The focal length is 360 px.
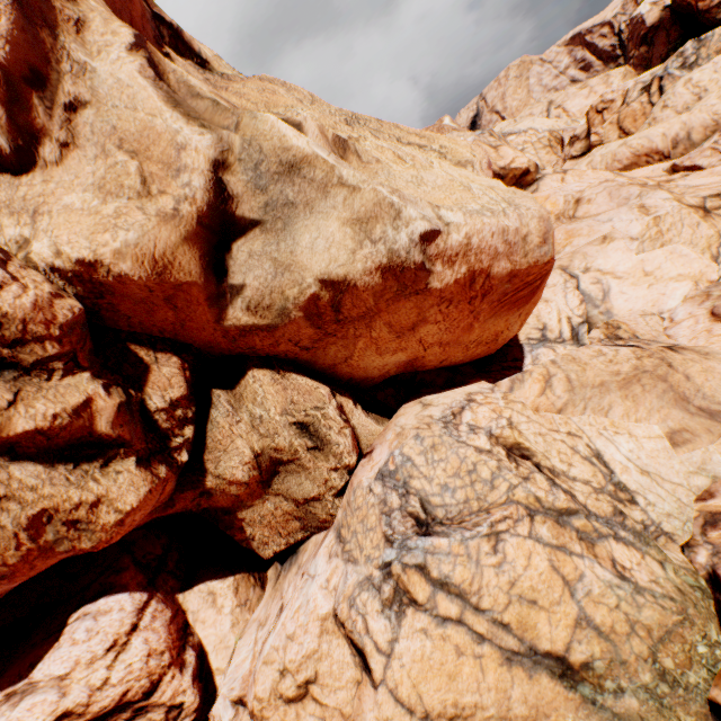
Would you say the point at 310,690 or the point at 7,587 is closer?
the point at 310,690

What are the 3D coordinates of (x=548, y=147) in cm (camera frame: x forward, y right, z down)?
(4859, 2528, -2878)

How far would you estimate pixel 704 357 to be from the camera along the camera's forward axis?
867cm

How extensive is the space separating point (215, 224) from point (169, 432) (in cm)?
420

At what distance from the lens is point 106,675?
784 centimetres

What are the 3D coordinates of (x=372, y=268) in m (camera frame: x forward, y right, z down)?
(6.12, 0.20, -1.56)

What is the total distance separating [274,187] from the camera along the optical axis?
21.2 feet

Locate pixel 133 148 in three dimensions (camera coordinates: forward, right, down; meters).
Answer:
(5.91, -3.72, -3.48)

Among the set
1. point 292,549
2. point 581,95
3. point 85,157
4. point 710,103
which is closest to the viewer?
point 85,157

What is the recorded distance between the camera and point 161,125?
236 inches

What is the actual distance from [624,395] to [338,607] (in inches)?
312

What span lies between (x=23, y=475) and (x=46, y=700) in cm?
524

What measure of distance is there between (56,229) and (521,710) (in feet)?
34.2

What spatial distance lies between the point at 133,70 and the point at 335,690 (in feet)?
37.1

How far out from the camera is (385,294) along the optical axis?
6586 mm

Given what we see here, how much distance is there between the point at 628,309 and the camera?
11.2 metres

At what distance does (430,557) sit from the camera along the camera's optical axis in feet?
20.4

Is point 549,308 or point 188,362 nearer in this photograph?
point 188,362

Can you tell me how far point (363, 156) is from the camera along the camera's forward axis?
805cm

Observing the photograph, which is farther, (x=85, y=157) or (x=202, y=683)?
(x=202, y=683)

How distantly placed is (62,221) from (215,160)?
2566 mm

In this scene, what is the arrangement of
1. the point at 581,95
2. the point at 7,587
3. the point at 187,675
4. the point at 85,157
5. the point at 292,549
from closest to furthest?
the point at 85,157 → the point at 7,587 → the point at 187,675 → the point at 292,549 → the point at 581,95

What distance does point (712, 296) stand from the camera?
10195mm
